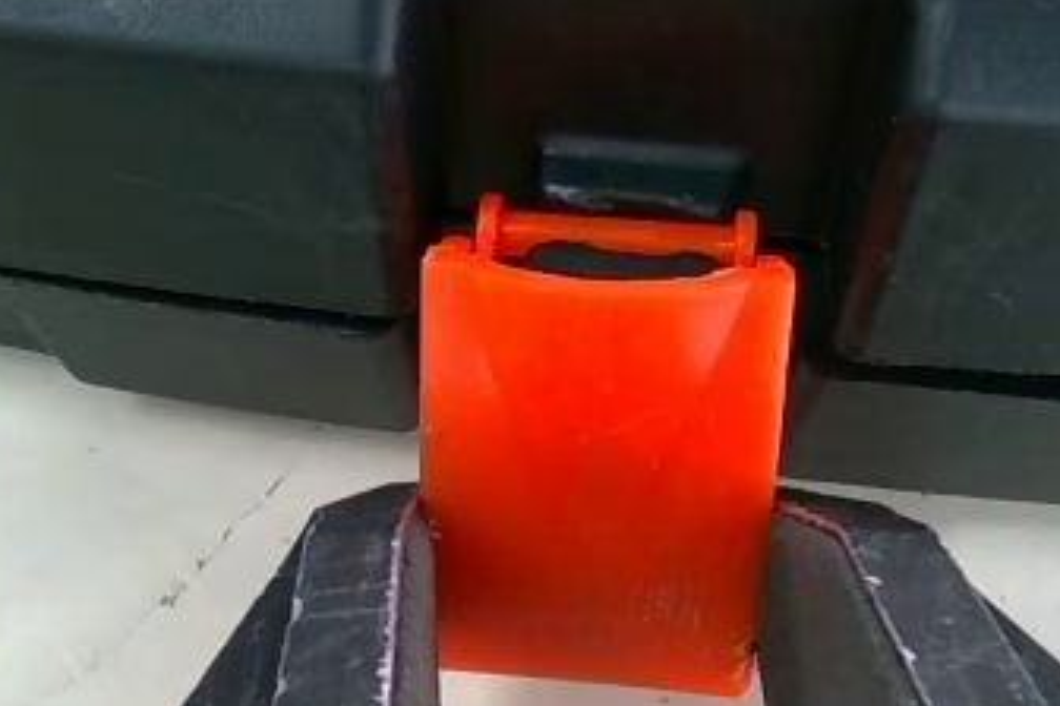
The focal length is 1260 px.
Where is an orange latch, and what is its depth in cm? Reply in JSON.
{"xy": [597, 414], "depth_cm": 8.9}
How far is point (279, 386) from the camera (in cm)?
12.4
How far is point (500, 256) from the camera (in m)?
0.099
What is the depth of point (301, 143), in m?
0.091
